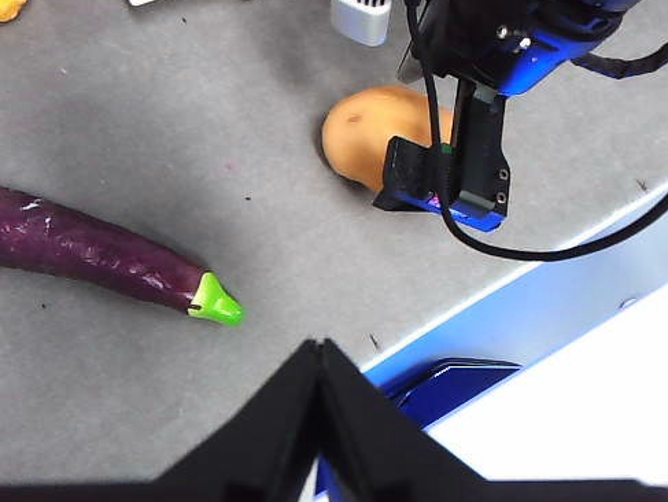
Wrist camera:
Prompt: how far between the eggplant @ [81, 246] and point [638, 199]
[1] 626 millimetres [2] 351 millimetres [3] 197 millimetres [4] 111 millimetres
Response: 2

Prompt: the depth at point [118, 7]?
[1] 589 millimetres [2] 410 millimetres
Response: 2

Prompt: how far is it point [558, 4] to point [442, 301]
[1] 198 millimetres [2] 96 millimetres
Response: 1

